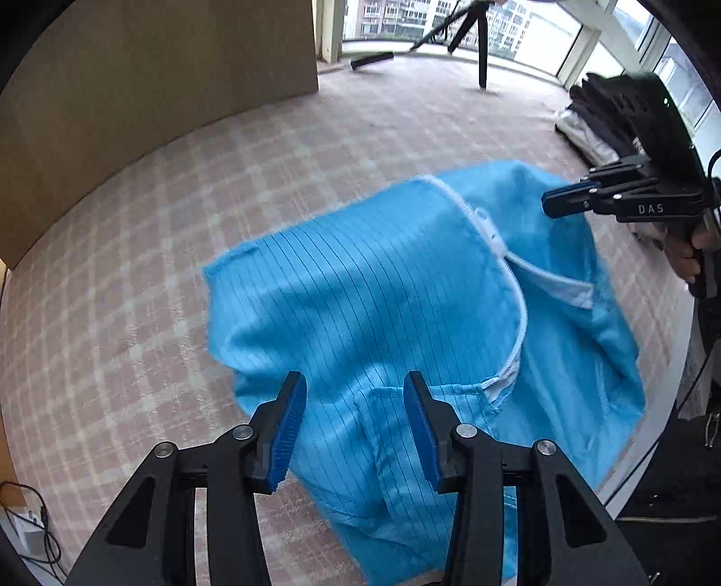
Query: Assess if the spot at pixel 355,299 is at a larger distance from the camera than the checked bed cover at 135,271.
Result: No
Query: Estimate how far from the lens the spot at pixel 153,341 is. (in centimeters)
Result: 17.9 cm, roughly.
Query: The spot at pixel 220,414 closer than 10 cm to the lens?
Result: No
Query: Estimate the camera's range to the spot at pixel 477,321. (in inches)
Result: Around 6.1 in.
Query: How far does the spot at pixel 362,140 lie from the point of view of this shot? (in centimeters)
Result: Close to 26.5 cm.
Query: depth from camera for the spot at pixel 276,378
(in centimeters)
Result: Roughly 13.0 cm.
